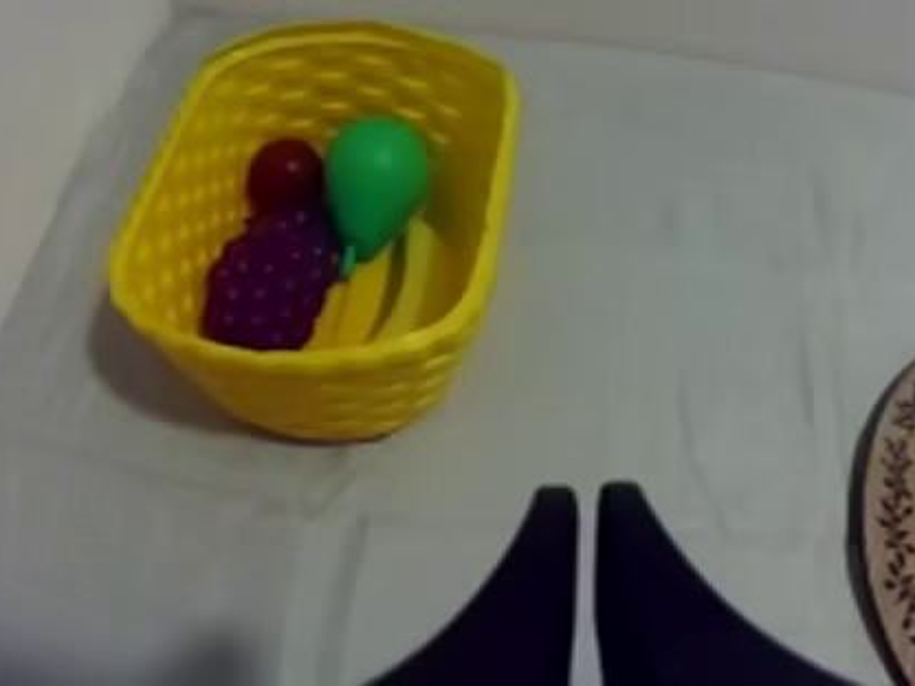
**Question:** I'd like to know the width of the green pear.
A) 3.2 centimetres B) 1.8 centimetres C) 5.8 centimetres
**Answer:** C) 5.8 centimetres

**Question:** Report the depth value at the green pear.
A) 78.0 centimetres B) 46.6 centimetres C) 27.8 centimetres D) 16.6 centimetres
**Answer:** B) 46.6 centimetres

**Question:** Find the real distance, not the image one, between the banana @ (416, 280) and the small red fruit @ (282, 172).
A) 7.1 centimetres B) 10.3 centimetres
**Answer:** B) 10.3 centimetres

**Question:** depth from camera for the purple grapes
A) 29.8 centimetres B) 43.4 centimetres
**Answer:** B) 43.4 centimetres

